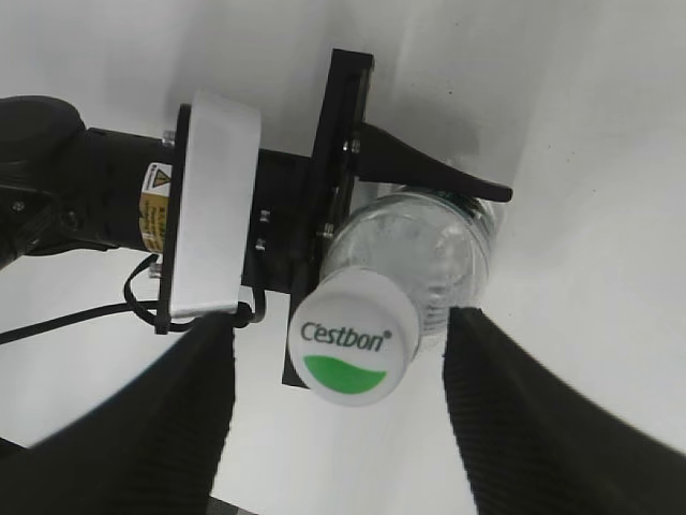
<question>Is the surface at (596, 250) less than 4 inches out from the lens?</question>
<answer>No</answer>
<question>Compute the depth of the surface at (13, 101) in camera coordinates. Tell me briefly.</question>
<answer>Depth: 8.9 inches.</answer>
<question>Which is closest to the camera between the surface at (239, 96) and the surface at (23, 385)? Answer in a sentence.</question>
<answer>Pretty sure it's the surface at (239, 96).</answer>
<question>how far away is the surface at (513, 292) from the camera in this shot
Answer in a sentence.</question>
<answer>I'd estimate 11.1 inches.</answer>
